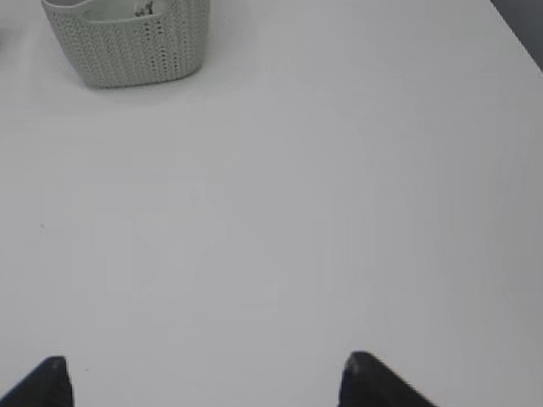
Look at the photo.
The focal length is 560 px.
Quick one: in the hand's frame, is the basket at x=116, y=48 up or down from the tool line, and how far? Use a full sentence.
=> In the tool frame, the up-or-down offset from the tool line to the basket at x=116, y=48 is 31 mm up.
How far sideways must you move the gripper to be aligned with the basket at x=116, y=48? Use a full sentence.
=> The left-right offset of the basket at x=116, y=48 with respect to the end effector is 69 mm left.
How far is it, along the gripper's heading, from the fingertips to the basket at x=116, y=48? Use a full sentence.
=> Counting only the direction the gripper points, the basket at x=116, y=48 is ahead of the jaw tips by 437 mm.
